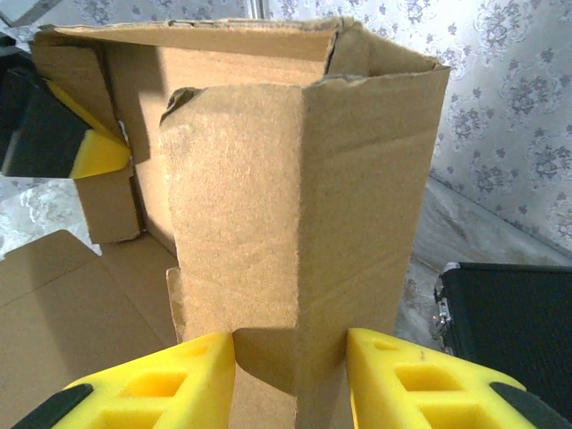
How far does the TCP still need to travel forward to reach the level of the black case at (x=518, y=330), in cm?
17.1 centimeters
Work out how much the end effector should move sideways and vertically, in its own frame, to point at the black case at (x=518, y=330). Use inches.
Right 8.3 inches / down 6.2 inches
